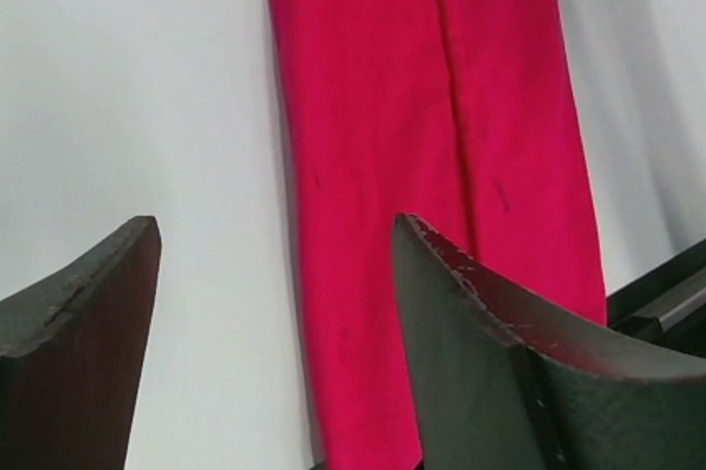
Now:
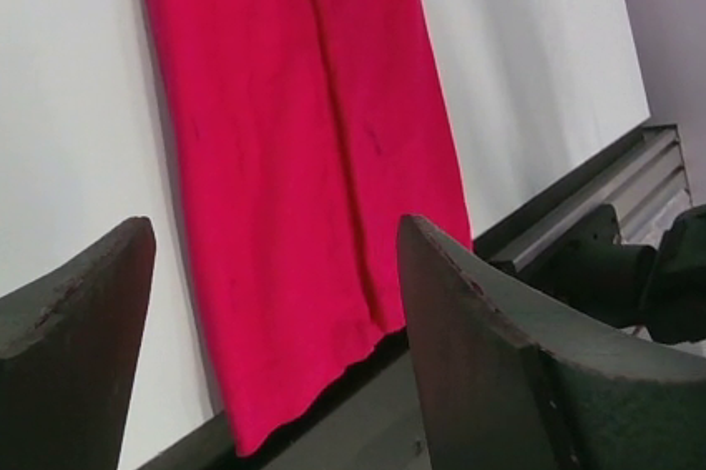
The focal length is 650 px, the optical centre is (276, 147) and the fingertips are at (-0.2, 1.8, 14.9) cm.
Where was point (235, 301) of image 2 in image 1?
[344, 353]
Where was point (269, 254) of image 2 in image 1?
[383, 308]
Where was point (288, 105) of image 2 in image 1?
[413, 159]
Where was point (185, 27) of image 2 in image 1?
[312, 79]
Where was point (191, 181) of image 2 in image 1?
[308, 231]
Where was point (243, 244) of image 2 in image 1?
[356, 297]
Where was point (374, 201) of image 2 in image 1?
[499, 258]
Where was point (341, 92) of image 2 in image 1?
[470, 146]
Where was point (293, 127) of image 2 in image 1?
[416, 180]
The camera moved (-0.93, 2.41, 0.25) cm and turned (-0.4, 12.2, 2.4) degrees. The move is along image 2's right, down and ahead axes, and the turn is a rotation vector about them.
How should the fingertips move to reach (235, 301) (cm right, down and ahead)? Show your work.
Same point in image 1: (344, 353)
Lens distortion: small
Corrected for the turn = (344, 353) rotated by (0.4, -12.2, -2.4) degrees = (214, 348)
Shift in y = 348 − 301 = 47 px
Pixels from centre = 348 − 147 = 201 px
Depth = (focal length × move down − pixels from centre × move ahead) ÷ shift = (650 × 2.41 − 201 × 0.25) ÷ 47 = (1566.5 − 50.25) ÷ 47 = 1516.25 ÷ 47 = 32.3 cm
Right of the camera = (x − centre x) × depth ÷ focal length = (235 − 276) × 32.3 ÷ 650 = -2.0 cm
Down from the camera = (y − centre y) × depth ÷ focal length = (301 − 147) × 32.3 ÷ 650 = 7.7 cm
Offset = (right, down, depth) − fingertips = (-2.0, 7.7, 32.3) − (-0.2, 1.8, 14.9) = (-1.8, 5.9, 17.4) cm
Is that point where the fingertips would close? no
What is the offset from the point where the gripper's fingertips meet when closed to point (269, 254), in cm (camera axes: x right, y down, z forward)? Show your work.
Same point in image 1: (383, 308)
Lens distortion: small
Corrected for the turn = (383, 308) rotated by (0.4, -12.2, -2.4) degrees = (250, 299)
Shift in y = 299 − 254 = 45 px
Pixels from centre = 299 − 147 = 152 px
Depth = (focal length × move down − pixels from centre × move ahead) ÷ shift = (650 × 2.41 − 152 × 0.25) ÷ 45 = (1566.5 − 38) ÷ 45 = 1528.5 ÷ 45 = 34.0 cm
Right of the camera = (x − centre x) × depth ÷ focal length = (269 − 276) × 34.0 ÷ 650 = -0.4 cm
Down from the camera = (y − centre y) × depth ÷ focal length = (254 − 147) × 34.0 ÷ 650 = 5.6 cm
Offset = (right, down, depth) − fingertips = (-0.4, 5.6, 34.0) − (-0.2, 1.8, 14.9) = (-0.2, 3.8, 19.1) cm
Is that point where the fingertips would close? no
